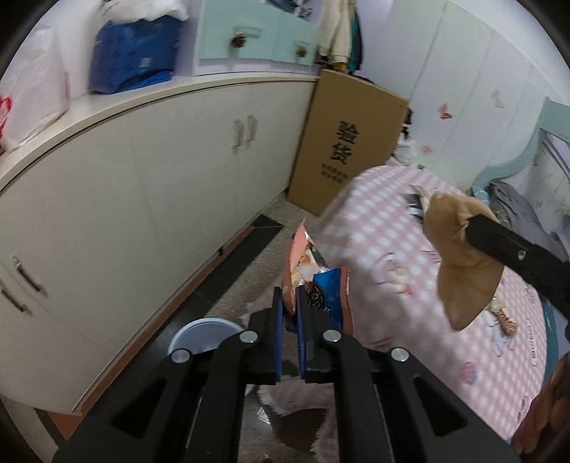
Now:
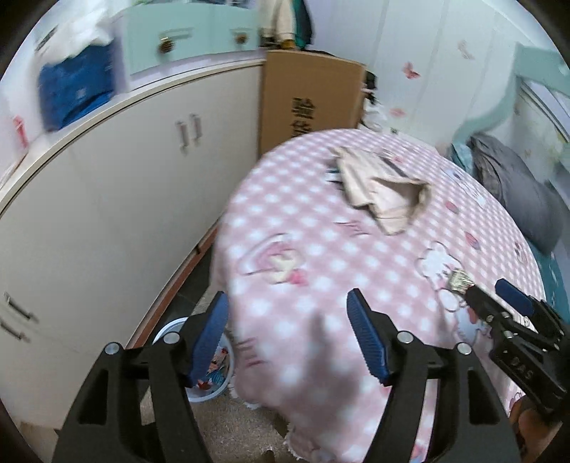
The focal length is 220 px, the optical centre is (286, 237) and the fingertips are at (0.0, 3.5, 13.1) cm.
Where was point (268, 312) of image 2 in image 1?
[398, 316]
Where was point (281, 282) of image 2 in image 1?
[401, 292]
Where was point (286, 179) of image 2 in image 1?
[381, 206]
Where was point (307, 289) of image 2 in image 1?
[418, 300]
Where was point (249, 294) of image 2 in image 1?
[383, 300]
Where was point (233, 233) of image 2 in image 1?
[357, 247]
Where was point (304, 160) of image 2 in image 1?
[388, 191]
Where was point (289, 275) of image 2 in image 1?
[405, 288]
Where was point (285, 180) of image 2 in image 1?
[380, 207]
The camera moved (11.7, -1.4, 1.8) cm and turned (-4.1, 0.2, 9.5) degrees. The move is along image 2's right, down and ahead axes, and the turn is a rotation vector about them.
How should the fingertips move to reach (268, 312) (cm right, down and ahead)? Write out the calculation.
Same point in image 1: (398, 316)
Lens distortion: too large to triangulate
Depth ~ 15.0 cm
Right of the camera ~ -1.3 cm
Down from the camera ~ 5.4 cm
Offset = (right, down, depth) - fingertips = (-1.3, 5.4, 15.0) - (0.0, 3.5, 13.1) = (-1.3, 1.9, 1.9) cm
Would the fingertips close on that exact spot? no
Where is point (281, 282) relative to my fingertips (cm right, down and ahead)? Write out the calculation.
Same point in image 1: (401, 292)
Lens distortion: too large to triangulate
Depth ~ 16.8 cm
Right of the camera = (x - centre x) * depth / focal length = (281 - 286) * 16.8 / 220 = -0.4 cm
Down from the camera = (y - centre y) * depth / focal length = (282 - 237) * 16.8 / 220 = 3.4 cm
Offset = (right, down, depth) - fingertips = (-0.4, 3.4, 16.8) - (0.0, 3.5, 13.1) = (-0.4, -0.1, 3.7) cm
Would the fingertips close on that exact spot? no
